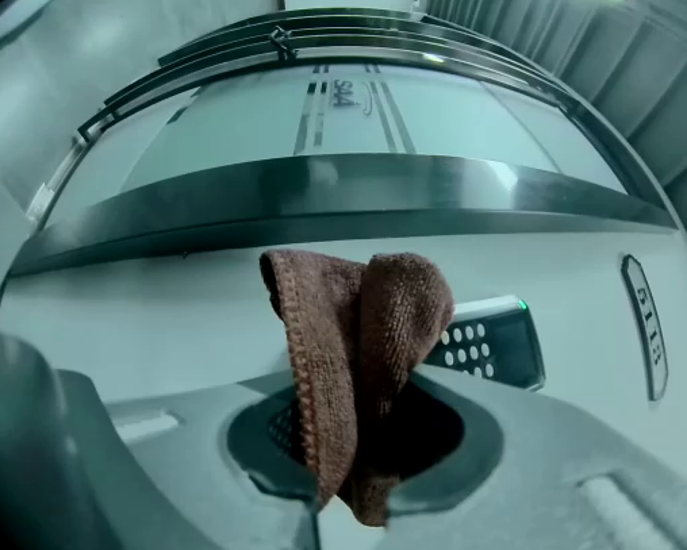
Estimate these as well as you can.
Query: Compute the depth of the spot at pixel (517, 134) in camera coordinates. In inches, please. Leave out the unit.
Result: 14.0
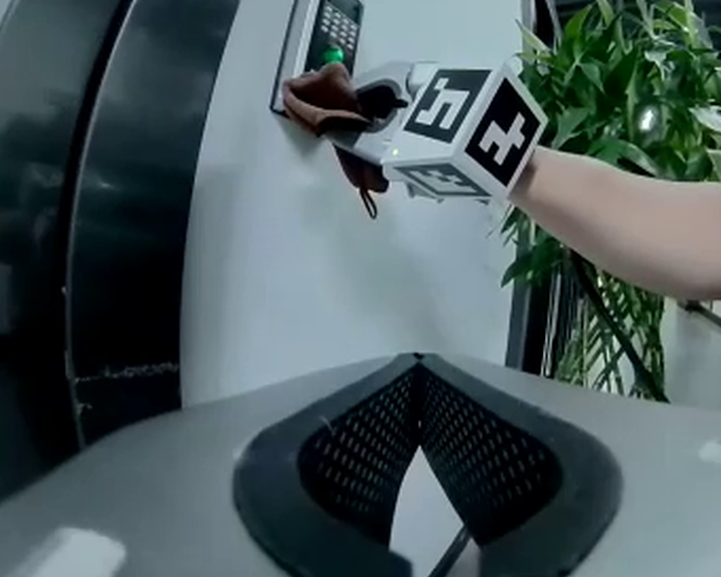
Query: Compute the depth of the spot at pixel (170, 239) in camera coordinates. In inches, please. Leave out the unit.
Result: 9.0
